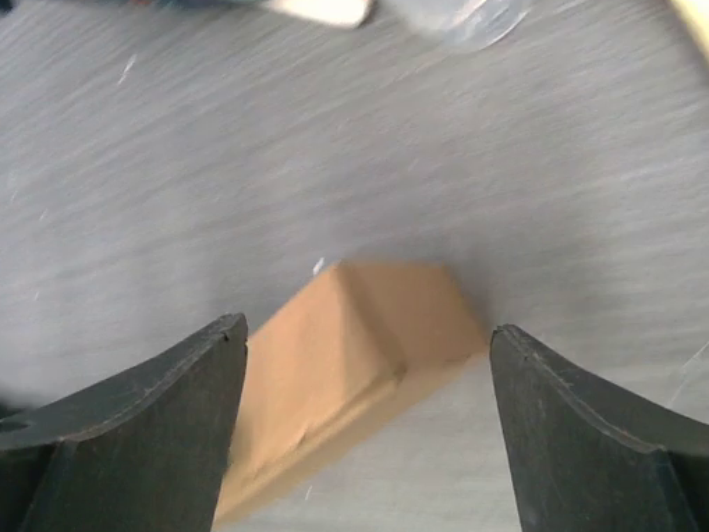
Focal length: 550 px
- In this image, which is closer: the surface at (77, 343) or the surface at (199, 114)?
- The surface at (199, 114) is nearer.
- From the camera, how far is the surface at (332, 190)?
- I'd estimate 32.0 centimetres.
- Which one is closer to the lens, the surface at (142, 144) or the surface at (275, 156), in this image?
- the surface at (275, 156)
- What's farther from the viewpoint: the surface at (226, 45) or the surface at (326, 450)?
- My answer is the surface at (226, 45).
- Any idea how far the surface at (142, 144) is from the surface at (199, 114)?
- Straight line: 6.3 centimetres.
